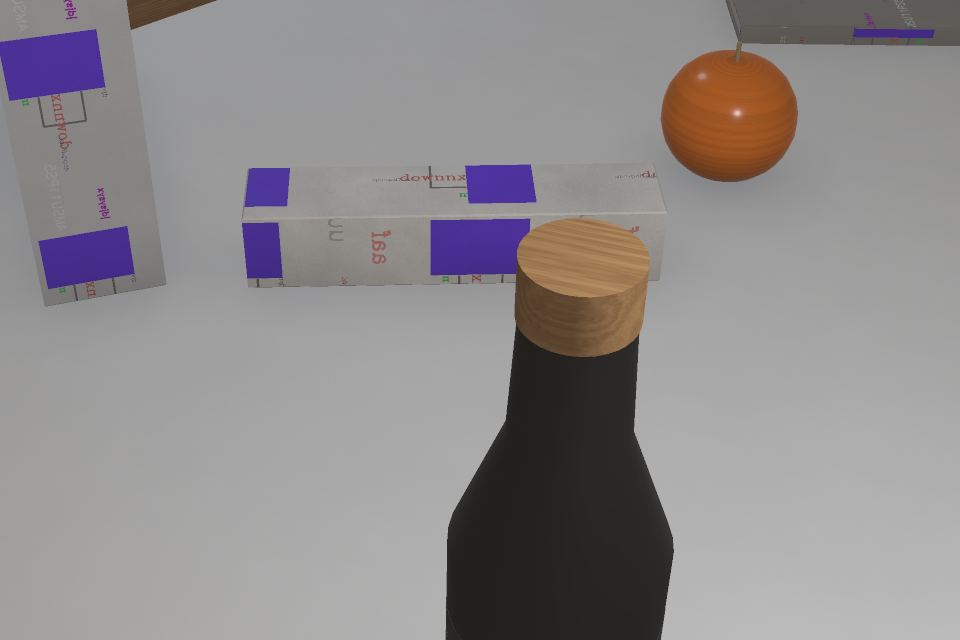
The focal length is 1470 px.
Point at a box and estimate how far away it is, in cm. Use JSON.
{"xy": [430, 219], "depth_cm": 67.6}
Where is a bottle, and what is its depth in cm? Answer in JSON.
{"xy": [566, 459], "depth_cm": 34.9}
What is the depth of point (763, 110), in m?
0.73
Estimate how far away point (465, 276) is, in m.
0.70
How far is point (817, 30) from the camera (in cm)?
89.0
